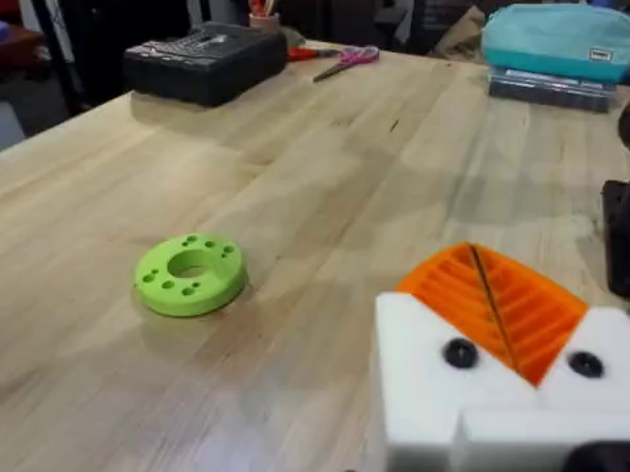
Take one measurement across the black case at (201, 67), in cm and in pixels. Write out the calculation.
Actual size ≈ 26.8 cm
Endpoints: (133, 90), (285, 39)
Apparent size = sqrt((285 - 133)^2 + (90 - 39)^2) = 160 px
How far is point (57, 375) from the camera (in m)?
0.334
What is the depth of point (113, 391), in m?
0.325
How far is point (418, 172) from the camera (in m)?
0.576
